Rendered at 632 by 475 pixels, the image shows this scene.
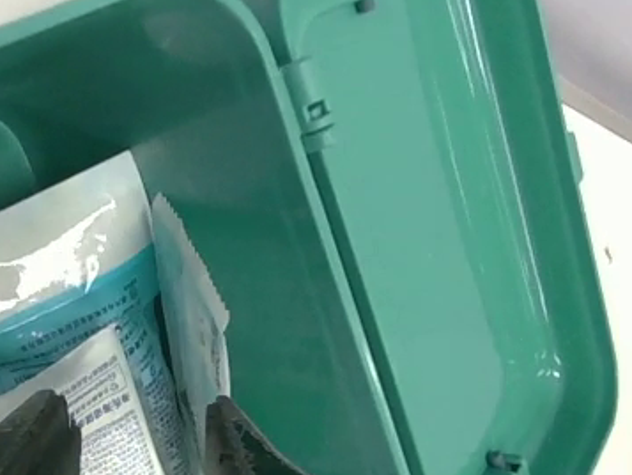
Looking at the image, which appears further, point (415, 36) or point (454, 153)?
point (454, 153)

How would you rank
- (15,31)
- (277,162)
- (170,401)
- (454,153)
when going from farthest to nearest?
1. (454,153)
2. (170,401)
3. (277,162)
4. (15,31)

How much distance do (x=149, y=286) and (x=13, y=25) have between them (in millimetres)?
101

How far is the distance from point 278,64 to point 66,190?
65 mm

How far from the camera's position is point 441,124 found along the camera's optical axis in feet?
0.978

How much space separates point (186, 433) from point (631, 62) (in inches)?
13.17

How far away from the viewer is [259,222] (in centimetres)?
18.6

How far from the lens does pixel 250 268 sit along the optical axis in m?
0.198

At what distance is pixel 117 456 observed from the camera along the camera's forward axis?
187 mm

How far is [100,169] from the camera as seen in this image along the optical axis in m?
0.202

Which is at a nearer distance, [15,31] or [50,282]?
[15,31]

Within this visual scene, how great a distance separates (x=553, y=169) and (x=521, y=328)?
6.5 centimetres

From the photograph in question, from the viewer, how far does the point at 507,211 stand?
0.327 meters

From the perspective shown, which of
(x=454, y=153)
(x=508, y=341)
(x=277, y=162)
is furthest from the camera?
(x=508, y=341)

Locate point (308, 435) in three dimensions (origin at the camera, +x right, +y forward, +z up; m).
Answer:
(-0.002, 0.212, -0.055)

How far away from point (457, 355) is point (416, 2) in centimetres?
12.5

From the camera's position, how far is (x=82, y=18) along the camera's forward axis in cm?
13.9

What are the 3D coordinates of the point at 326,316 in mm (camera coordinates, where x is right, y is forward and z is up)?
(2, 185, -19)

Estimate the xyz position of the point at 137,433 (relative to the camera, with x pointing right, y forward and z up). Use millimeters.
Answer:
(-46, 191, -51)

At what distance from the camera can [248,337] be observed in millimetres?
211

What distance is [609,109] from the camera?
49.7 centimetres

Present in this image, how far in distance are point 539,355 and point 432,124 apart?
0.372 feet

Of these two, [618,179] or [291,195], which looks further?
[618,179]
